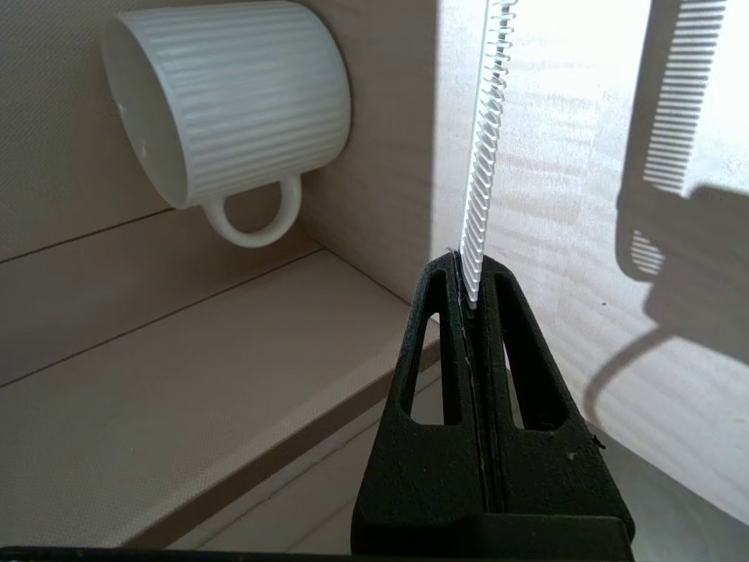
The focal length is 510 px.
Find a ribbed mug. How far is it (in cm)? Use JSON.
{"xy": [234, 101], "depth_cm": 23.3}
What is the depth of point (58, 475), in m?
0.215
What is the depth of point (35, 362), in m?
0.264
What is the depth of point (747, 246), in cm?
16.1
